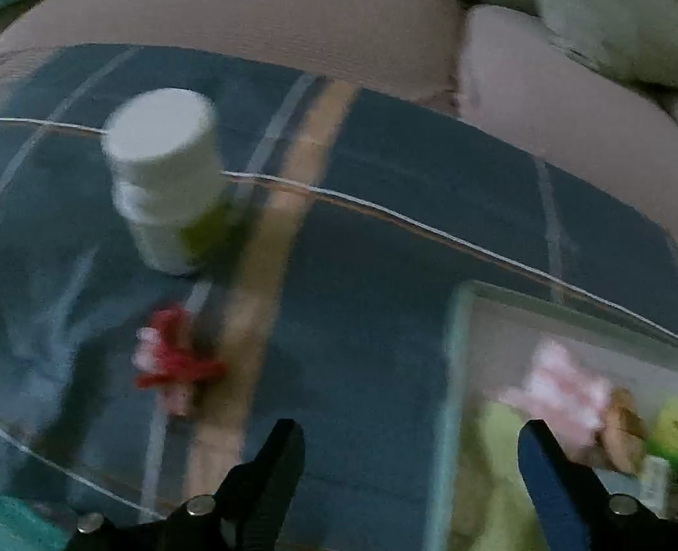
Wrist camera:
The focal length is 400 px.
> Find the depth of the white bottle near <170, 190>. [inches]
approximately 7.4 in
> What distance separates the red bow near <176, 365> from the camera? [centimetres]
approximately 19.1 cm
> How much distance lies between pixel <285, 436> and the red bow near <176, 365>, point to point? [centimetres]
approximately 10.6 cm
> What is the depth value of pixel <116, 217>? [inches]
approximately 10.0 in
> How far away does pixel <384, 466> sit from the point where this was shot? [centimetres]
approximately 20.3 cm
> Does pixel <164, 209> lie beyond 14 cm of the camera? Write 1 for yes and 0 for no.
1
